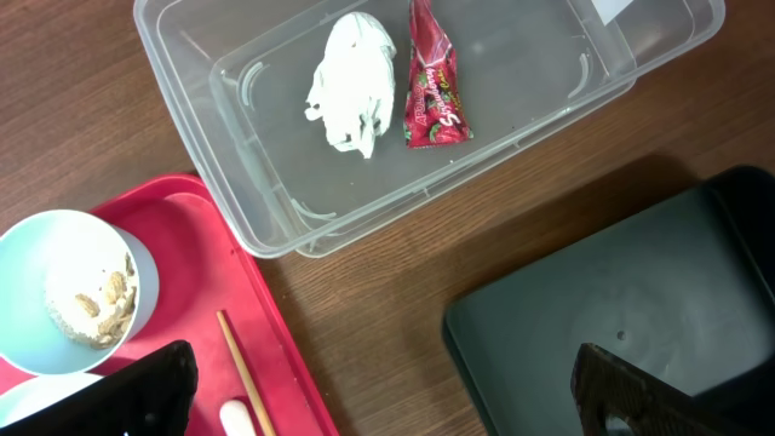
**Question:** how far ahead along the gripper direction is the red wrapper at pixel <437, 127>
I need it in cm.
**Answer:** Looks like 24.0 cm.

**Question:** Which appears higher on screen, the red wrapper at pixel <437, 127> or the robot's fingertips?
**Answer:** The red wrapper at pixel <437, 127> is higher in the camera image.

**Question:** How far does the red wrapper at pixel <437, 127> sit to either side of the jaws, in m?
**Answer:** Roughly 0.041 m to the right for the red wrapper at pixel <437, 127>.

